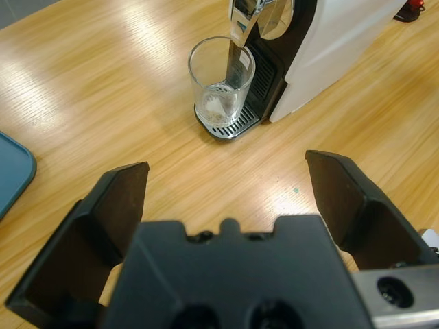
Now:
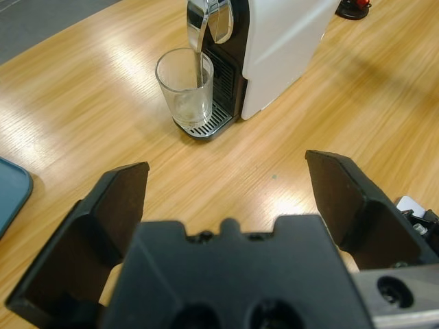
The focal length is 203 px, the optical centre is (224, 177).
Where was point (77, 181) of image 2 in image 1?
[85, 169]
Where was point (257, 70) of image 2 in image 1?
[303, 74]
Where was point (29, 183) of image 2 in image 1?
[33, 165]
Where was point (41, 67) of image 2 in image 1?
[53, 32]
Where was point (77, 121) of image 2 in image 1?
[89, 101]
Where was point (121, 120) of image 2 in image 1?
[137, 106]
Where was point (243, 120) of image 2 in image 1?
[270, 123]
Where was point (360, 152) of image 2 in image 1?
[390, 175]
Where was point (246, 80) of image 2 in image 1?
[286, 83]
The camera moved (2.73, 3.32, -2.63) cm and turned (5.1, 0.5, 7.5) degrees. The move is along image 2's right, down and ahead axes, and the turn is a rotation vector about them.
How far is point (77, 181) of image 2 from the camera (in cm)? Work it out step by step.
In image 1: (85, 169)
Lens distortion: small
Corrected for the turn = (85, 169) rotated by (-5.1, -0.5, -7.5) degrees = (83, 206)
Disparity in y = 206 - 181 = 25 px
Pixels from centre = 206 - 177 = 29 px
Depth = (focal length * move down - pixels from centre * move ahead) / disparity = (203 * 3.32 - 29 * (-2.63)) / 25 = (673.96 - (-76.27)) / 25 = 750.23 / 25 = 30.0 cm
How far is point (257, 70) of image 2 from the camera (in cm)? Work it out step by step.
In image 1: (303, 74)
Lens distortion: small
Corrected for the turn = (303, 74) rotated by (-5.1, -0.5, -7.5) degrees = (285, 87)
Disparity in x = 285 - 257 = 28 px
Pixels from centre = 285 - 224 = 61 px
Depth = (focal length * move right - pixels from centre * move ahead) / disparity = (203 * 2.73 - 61 * (-2.63)) / 28 = (554.19 - (-160.43)) / 28 = 714.62 / 28 = 25.5 cm
